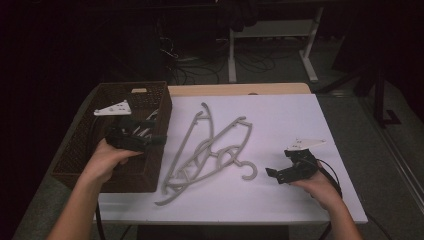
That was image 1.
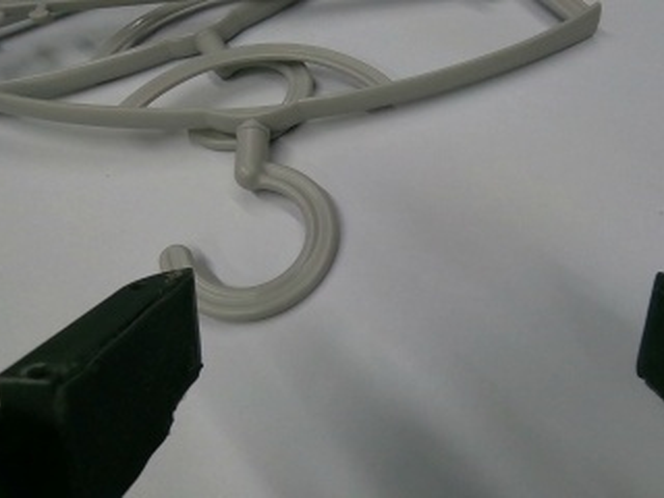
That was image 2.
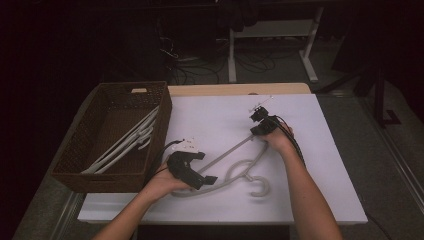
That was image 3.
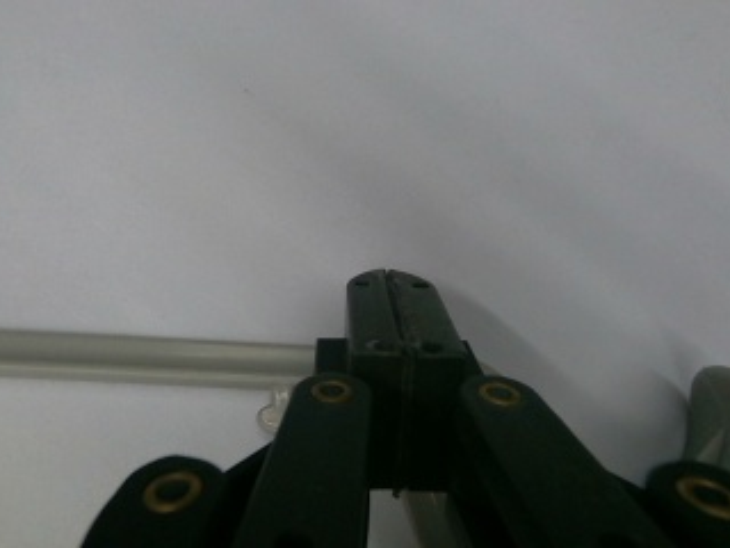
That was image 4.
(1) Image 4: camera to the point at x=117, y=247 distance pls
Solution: 120 mm
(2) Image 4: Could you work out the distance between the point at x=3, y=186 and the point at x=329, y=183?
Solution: 84 mm
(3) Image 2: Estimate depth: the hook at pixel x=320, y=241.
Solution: 167 mm
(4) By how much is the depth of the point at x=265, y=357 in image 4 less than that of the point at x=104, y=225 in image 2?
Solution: 78 mm
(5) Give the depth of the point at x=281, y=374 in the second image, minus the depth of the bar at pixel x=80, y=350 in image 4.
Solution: 33 mm
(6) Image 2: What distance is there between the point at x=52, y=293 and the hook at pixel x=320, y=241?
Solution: 104 mm
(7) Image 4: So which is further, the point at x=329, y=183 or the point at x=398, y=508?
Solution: the point at x=329, y=183
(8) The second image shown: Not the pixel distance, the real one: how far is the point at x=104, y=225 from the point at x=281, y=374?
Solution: 104 mm
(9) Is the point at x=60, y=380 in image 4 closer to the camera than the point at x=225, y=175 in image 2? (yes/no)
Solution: yes
